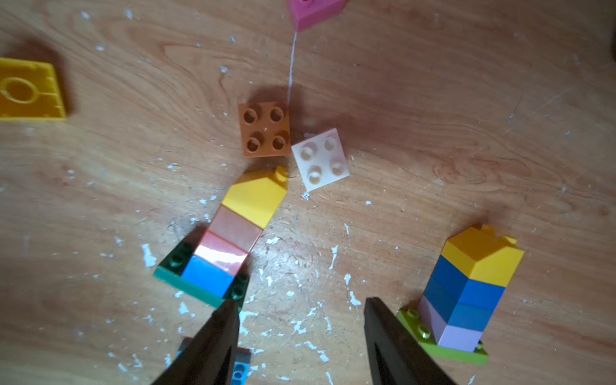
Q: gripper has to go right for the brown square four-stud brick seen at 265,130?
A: no
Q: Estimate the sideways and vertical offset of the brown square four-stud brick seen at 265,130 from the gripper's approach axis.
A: 2.4 cm left / 5.6 cm up
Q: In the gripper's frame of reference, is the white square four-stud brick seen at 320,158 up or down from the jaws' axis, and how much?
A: 3.9 cm up
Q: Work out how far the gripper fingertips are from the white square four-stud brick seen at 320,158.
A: 8.5 cm
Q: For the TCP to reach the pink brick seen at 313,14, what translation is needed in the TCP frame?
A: 0.6 cm right / 11.6 cm up / 9.4 cm forward
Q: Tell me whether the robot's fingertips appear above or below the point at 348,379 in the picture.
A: above
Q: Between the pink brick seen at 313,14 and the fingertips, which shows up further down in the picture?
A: the fingertips
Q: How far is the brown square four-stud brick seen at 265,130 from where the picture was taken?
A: 13.9 cm
